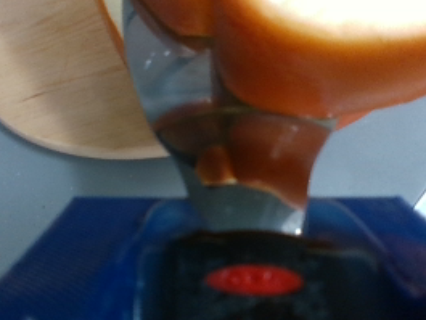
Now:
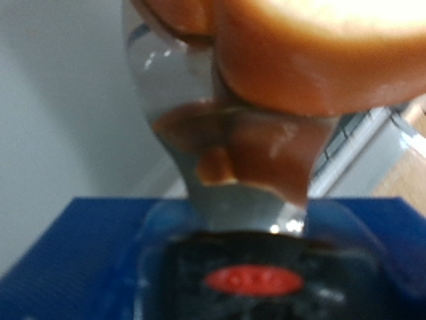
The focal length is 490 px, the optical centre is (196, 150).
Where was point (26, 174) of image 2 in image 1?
out of view
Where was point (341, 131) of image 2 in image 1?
hidden
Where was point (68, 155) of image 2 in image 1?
out of view
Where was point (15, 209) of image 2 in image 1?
out of view
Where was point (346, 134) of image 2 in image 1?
hidden
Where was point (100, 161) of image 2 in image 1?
out of view
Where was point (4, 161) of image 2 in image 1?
out of view
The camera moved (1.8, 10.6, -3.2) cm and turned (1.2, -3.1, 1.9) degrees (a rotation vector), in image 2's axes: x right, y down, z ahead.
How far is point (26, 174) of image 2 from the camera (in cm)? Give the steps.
Match in image 1: out of view, so can't triangulate
Depth: about 17.9 cm
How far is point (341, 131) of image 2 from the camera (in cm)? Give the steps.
Match in image 1: hidden, so can't triangulate
Depth: about 33.6 cm
